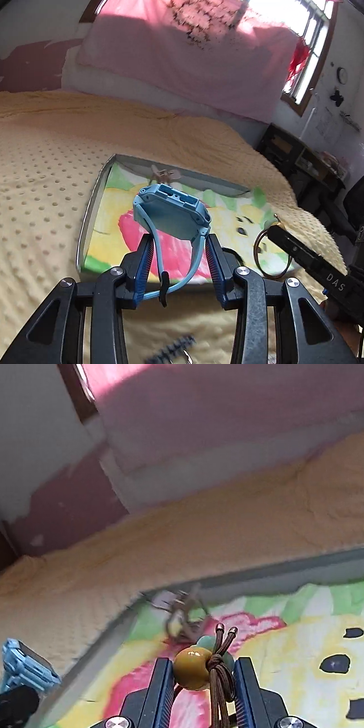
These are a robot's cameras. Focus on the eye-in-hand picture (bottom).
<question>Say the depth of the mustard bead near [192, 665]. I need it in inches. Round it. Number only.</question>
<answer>5</answer>
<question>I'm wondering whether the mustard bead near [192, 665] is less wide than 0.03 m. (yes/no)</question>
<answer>Yes.</answer>
